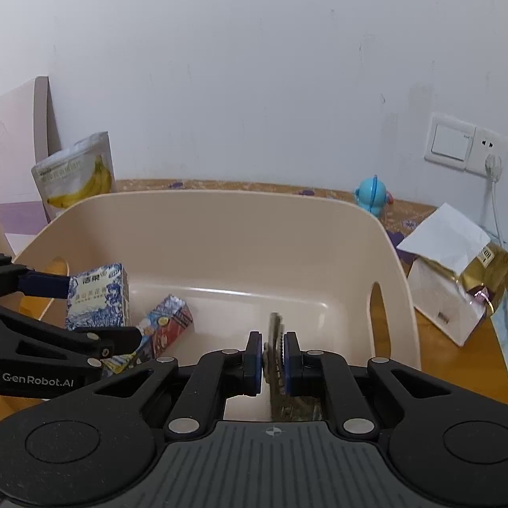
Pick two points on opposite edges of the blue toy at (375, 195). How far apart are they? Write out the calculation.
Physical size ≈ 4.8 cm
Edges: (359, 185), (386, 202)
Apparent size = √((386 - 359)² + (202 - 185)²) = 32 px
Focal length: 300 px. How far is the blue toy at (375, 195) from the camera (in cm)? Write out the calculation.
Depth = focal length · physical size / apparent size = 300 · 4.8 / 32 = 45.0 cm
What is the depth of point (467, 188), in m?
0.465
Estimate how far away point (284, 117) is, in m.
0.453
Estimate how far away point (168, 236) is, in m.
0.284
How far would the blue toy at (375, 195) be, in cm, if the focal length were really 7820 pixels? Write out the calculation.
Depth = focal length · physical size / apparent size = 7820 · 4.8 / 32 = 1173.0 cm
